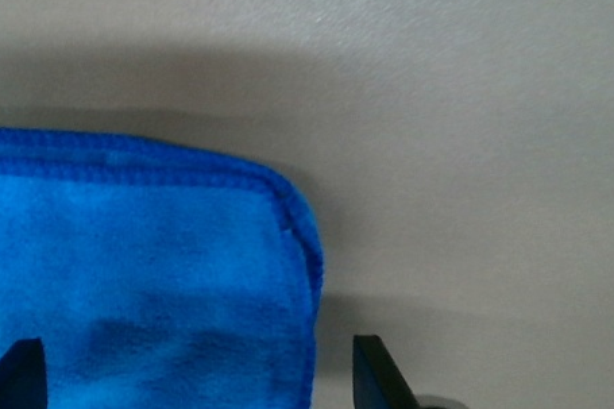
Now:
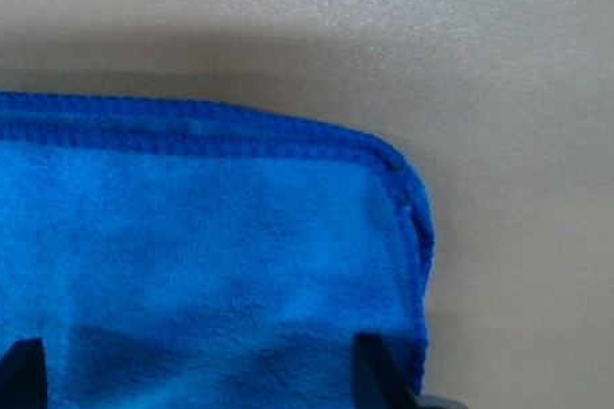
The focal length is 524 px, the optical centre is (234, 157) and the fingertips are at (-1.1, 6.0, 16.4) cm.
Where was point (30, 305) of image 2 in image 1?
out of view
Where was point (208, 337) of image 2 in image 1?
[123, 346]
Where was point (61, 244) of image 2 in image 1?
out of view
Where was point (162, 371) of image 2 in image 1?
[82, 377]
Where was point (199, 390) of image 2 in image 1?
[117, 395]
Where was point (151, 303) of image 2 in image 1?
[74, 315]
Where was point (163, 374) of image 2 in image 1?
[83, 380]
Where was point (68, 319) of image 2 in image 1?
out of view
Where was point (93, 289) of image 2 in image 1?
[22, 302]
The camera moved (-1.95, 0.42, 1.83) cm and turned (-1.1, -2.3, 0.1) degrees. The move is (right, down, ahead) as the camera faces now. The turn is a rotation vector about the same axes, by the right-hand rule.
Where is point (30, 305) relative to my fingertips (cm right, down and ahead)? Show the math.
In image 1: out of view, so can't triangulate
Estimated depth ≈ 14.9 cm
Right of the camera = (x − centre x) × depth ÷ focal length = (30 − 234) × 14.9 ÷ 524 = -5.8 cm
Down from the camera = (y − centre y) × depth ÷ focal length = (305 − 157) × 14.9 ÷ 524 = 4.2 cm
From the fingertips = (right, down, depth) − fingertips = (-5.8, 4.2, 14.9) − (-1.1, 6.0, 16.4) = (-4.7, -1.8, -1.5) cm
Between the fingers? no
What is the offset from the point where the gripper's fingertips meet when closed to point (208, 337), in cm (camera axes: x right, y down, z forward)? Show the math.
In image 1: (123, 346)
Lens distortion: small
Corrected for the turn = (123, 346) rotated by (1.1, 2.3, -0.1) degrees = (146, 333)
Disparity in x = 146 − 208 = -62 px
Pixels from centre = 146 − 234 = -88 px
Depth = (focal length × move right − pixels from centre × move ahead) ÷ disparity = (524 × (-1.95) − (-88) × 1.83) ÷ (-62) = (-1021.8 − (-161.04)) ÷ (-62) = -860.76 ÷ (-62) = 13.9 cm
Right of the camera = (x − centre x) × depth ÷ focal length = (208 − 234) × 13.9 ÷ 524 = -0.7 cm
Down from the camera = (y − centre y) × depth ÷ focal length = (337 − 157) × 13.9 ÷ 524 = 4.8 cm
From the fingertips = (right, down, depth) − fingertips = (-0.7, 4.8, 13.9) − (-1.1, 6.0, 16.4) = (0.4, -1.2, -2.5) cm
Between the fingers? maybe
